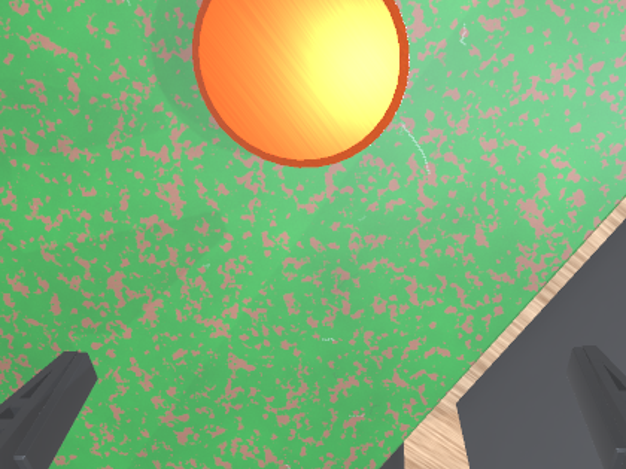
The axial distance from the jaws to the can is 12.5 cm.
The Euclidean distance from the gripper fingertips to the point at (207, 191) is 16.2 cm.
Along where the gripper points, the separation between its tips and the point at (380, 298) is 12.6 cm.
The approach depth from the fingertips to the point at (248, 259) is about 13.3 cm.
Relative to the end effector, the can falls on the left.
